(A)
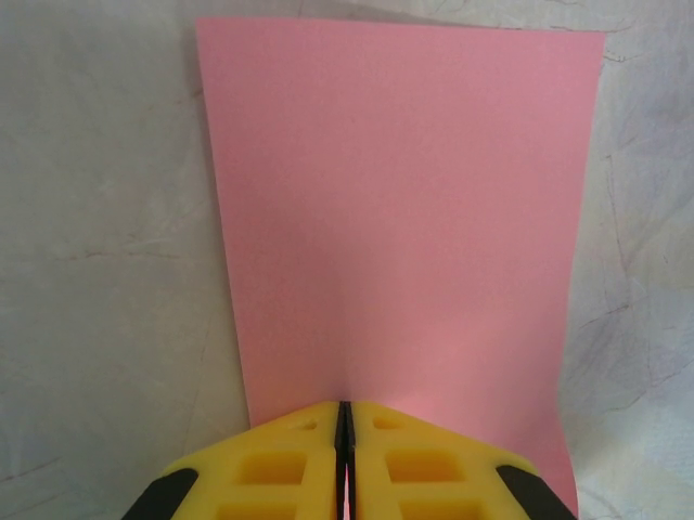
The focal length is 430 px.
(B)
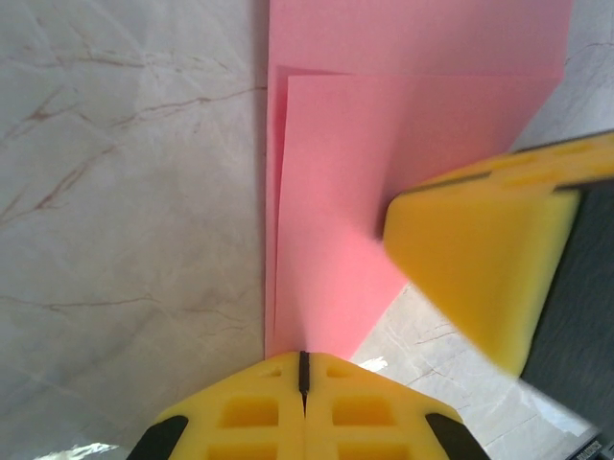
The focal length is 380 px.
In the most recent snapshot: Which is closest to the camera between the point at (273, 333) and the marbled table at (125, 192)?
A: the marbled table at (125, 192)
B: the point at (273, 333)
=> A
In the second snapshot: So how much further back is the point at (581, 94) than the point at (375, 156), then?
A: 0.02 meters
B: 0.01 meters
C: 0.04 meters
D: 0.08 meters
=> C
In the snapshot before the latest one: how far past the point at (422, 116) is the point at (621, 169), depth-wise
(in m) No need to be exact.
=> 0.04 meters.
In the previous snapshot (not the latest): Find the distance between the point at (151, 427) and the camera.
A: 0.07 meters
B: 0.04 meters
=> A
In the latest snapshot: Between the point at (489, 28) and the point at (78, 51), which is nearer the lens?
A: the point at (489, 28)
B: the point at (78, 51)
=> B
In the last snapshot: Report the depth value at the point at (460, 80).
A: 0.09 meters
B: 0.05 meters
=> A
